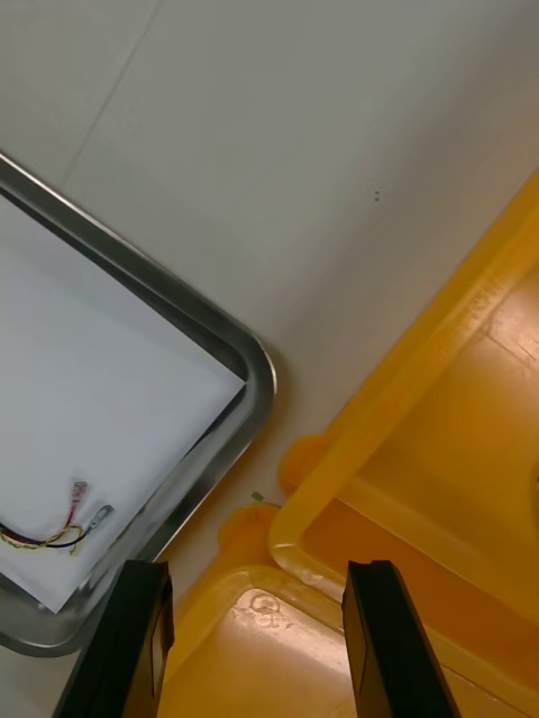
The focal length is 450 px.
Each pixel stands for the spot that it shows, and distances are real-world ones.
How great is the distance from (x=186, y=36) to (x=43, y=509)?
0.283 metres

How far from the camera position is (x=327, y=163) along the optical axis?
23.0 centimetres

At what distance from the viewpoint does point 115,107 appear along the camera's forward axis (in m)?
0.222

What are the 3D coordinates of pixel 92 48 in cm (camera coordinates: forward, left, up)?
(21.5, 8.2, 15.3)

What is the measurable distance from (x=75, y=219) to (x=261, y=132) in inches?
4.02

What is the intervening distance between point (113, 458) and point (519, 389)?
0.810 ft

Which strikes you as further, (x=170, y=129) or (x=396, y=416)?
(x=170, y=129)

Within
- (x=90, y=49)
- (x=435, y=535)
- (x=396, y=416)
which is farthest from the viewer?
(x=435, y=535)

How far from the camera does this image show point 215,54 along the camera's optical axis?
21.6 cm

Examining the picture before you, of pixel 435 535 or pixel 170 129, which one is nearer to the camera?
pixel 170 129

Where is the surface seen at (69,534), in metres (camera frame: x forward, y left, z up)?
(0.286, 0.124, -0.114)

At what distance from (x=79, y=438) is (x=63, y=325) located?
0.227 feet

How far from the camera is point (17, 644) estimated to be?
0.903 ft

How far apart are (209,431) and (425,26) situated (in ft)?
0.775

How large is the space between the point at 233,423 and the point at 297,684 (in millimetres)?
222

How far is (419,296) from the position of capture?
24.8cm

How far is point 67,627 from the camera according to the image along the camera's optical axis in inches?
11.12

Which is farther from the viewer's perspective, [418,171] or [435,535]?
[435,535]

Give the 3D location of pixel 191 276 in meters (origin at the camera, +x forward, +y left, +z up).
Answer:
(0.245, 0.038, 0.045)

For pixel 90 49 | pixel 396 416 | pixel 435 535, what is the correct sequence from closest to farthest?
pixel 396 416 < pixel 90 49 < pixel 435 535

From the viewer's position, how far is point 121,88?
0.220 metres

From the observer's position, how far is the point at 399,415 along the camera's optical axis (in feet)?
0.638

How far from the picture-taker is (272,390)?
23.0 centimetres
